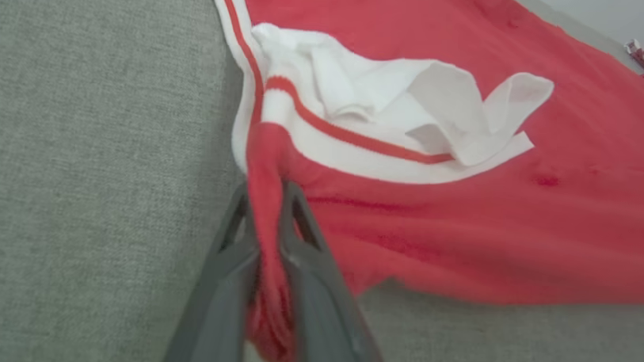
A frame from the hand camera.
**Can you tell how far the point at (71, 267) is from the camera, in m?**
0.101 m.

**The point at (408, 211) closer than the point at (44, 270)? Answer yes or no.**
No.

**The point at (78, 139) further away than the point at (388, 169)? Answer yes or no.**
No.

**Tell me how far it is between the point at (44, 270) and the point at (388, 169). Use m.**
0.115 m.

**Tell me how far into the scene the point at (478, 215) sits, measured from the camera. Use m.**
0.174 m.

**Determine whether the point at (496, 222) is located at a distance greater than 0.4 m from the camera. Answer yes or no.**
No.

**What's the straight distance from the point at (78, 139) over to the point at (71, 267), in m?**
0.044 m.

